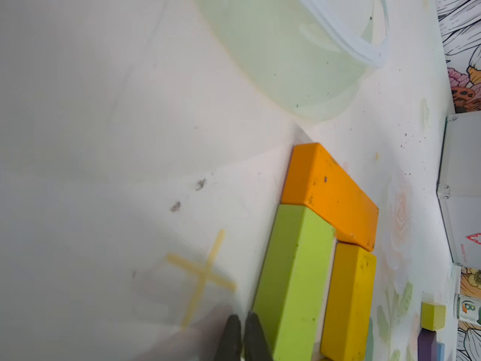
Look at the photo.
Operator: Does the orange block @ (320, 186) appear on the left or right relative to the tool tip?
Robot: right
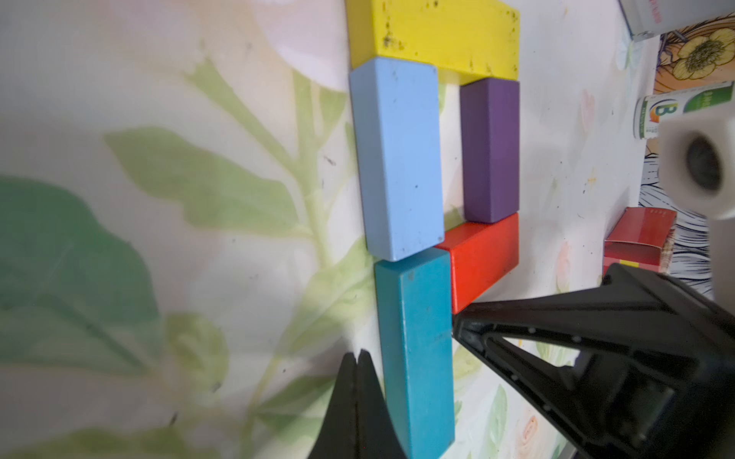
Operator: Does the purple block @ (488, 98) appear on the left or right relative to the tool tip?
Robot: right
